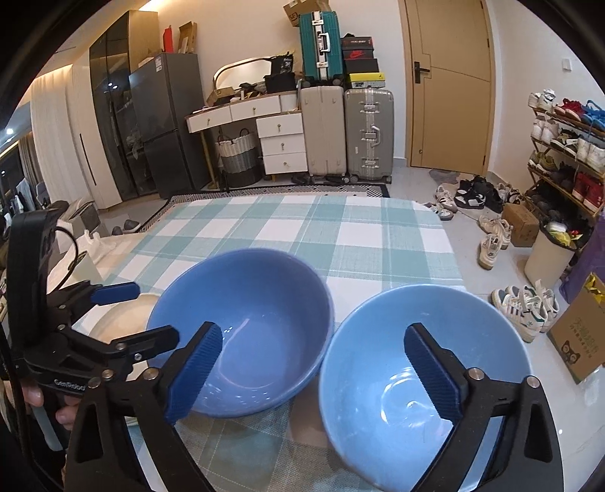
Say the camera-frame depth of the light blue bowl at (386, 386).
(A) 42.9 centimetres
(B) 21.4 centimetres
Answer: B
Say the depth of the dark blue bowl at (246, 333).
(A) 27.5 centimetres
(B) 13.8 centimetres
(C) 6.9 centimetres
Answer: A
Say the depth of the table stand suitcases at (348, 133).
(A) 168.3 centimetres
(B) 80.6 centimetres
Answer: A
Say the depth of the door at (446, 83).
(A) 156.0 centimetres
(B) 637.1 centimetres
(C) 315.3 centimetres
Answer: A
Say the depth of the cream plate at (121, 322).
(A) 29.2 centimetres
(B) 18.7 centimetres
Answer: A
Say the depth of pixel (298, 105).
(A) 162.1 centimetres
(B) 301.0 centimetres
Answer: A
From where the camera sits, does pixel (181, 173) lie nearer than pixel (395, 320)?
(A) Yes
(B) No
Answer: B
